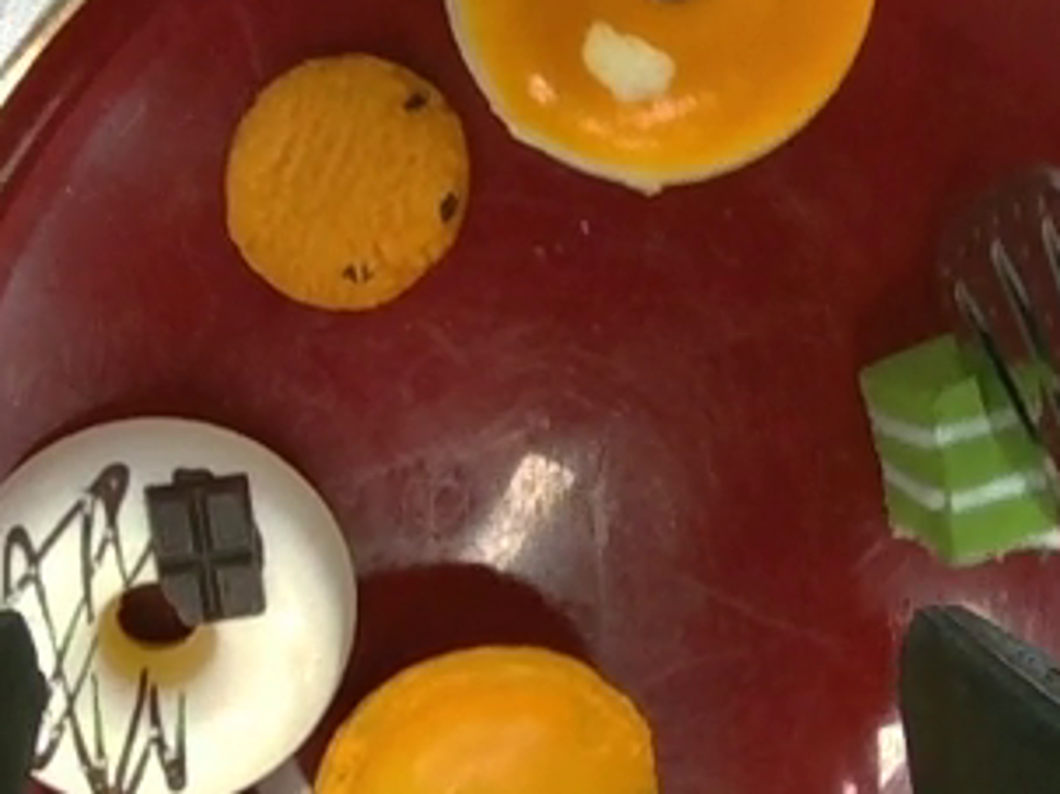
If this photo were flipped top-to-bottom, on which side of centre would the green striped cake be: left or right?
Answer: right
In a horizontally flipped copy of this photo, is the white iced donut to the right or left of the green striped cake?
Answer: right
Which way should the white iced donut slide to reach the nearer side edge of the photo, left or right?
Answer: left
